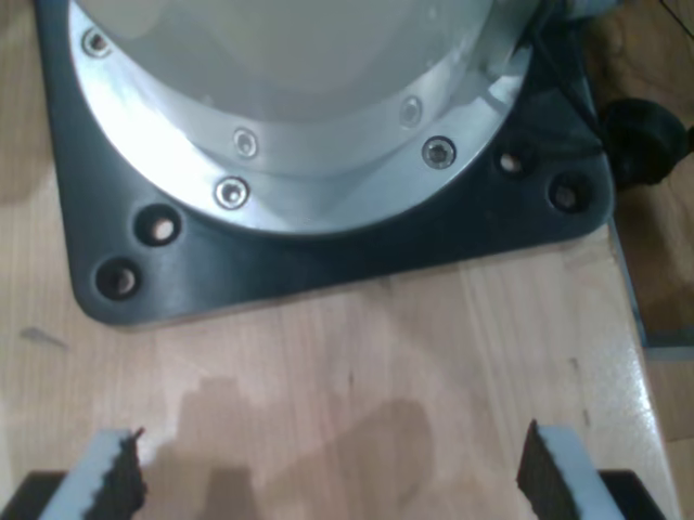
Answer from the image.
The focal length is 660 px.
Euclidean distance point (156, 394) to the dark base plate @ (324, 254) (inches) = 2
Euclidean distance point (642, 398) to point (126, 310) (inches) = 5
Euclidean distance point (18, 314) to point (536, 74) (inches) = 6
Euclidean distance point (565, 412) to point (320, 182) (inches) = 3
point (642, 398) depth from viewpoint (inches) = 7
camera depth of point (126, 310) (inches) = 7
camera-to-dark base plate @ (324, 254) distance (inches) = 7
